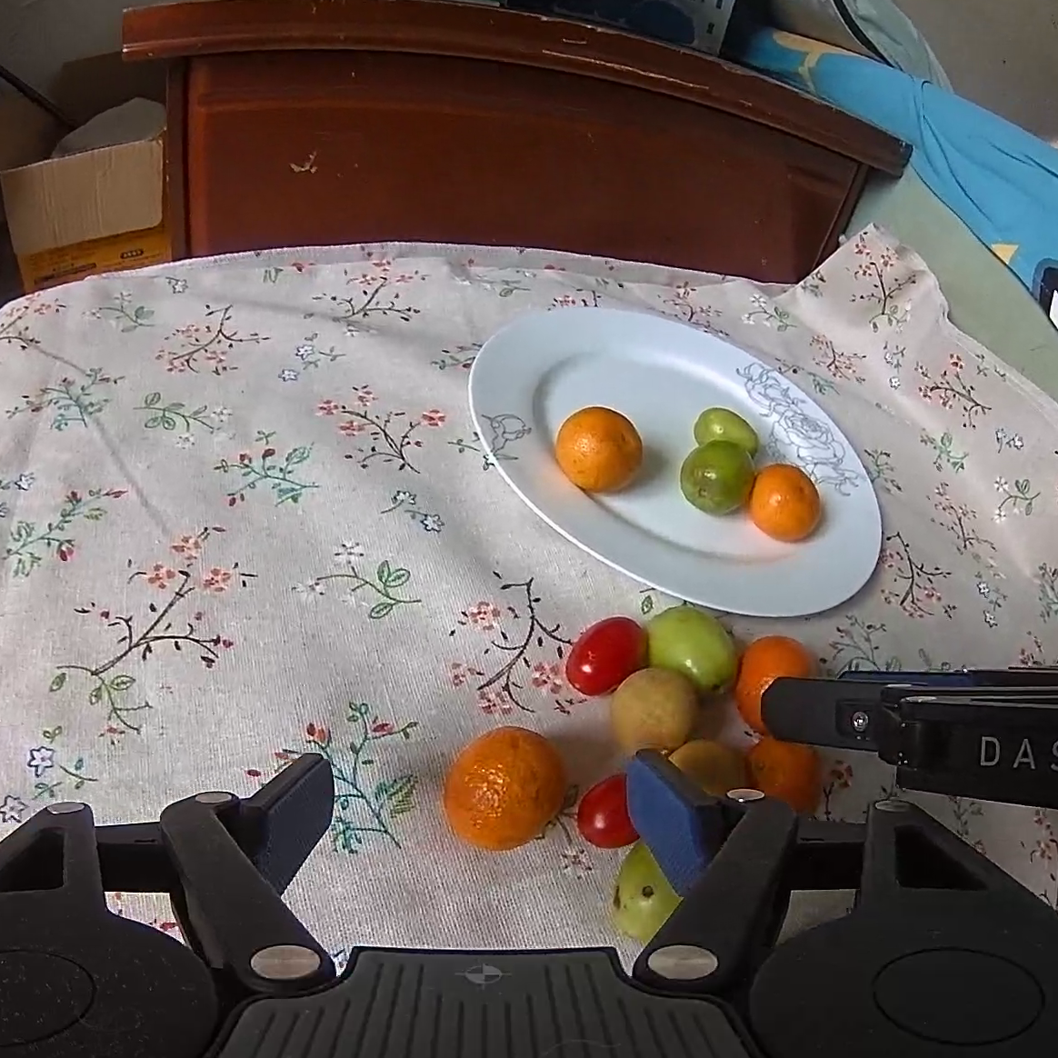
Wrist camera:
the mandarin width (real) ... 3.3 centimetres
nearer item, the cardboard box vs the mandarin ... the mandarin
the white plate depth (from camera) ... 24.7 centimetres
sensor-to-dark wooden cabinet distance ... 31.5 centimetres
